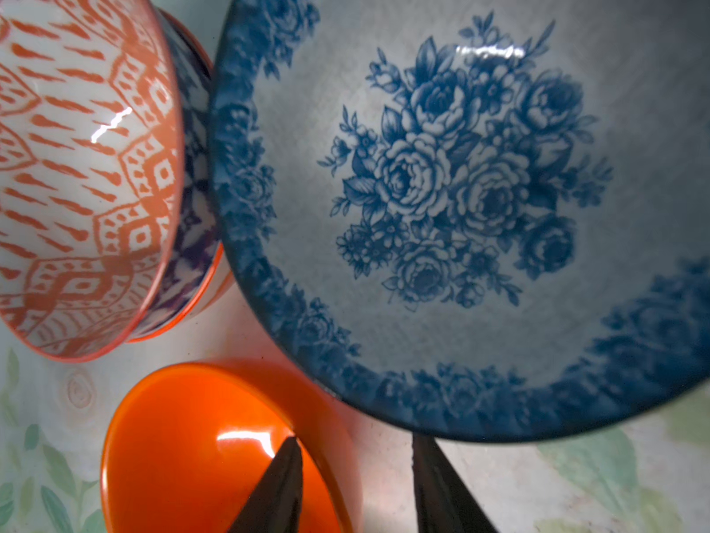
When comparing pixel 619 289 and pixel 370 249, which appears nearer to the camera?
pixel 619 289

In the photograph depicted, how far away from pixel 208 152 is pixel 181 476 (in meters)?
0.143

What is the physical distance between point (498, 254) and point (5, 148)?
190mm

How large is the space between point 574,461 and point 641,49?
0.439 ft

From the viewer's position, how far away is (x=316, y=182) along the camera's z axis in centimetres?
10.3

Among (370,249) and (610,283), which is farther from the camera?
(370,249)

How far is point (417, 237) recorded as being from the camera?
0.109 metres

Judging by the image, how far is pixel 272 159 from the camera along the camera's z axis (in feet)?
0.299

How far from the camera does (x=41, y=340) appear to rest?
0.335 ft

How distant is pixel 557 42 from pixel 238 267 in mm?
106

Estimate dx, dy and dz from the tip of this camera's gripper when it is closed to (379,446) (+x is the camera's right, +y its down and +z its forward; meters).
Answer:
(0.013, 0.029, 0.052)

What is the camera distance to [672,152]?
72mm

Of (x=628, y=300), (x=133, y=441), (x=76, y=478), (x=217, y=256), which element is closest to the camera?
(x=628, y=300)

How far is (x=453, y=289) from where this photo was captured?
0.101m

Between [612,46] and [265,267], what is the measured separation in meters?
0.105

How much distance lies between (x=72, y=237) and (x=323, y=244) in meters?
0.119

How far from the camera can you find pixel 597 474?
0.120 m

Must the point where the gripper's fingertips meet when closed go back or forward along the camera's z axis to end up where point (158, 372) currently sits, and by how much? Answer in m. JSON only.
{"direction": "forward", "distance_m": 0.018}

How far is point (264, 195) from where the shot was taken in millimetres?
89

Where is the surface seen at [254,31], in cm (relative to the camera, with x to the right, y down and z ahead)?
(-2.7, -5.8, 8.1)

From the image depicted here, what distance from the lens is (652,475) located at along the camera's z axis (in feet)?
0.376

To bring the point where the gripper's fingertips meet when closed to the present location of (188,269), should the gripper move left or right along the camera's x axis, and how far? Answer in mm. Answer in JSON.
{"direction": "left", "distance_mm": 47}

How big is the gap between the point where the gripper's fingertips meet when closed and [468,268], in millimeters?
66

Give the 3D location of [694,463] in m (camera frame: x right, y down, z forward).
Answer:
(0.126, 0.068, 0.111)

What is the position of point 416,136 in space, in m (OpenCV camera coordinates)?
(0.022, -0.042, 0.106)

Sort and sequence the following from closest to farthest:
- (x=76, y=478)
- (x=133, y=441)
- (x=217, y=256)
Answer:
1. (x=217, y=256)
2. (x=133, y=441)
3. (x=76, y=478)

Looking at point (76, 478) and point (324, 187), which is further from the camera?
point (76, 478)
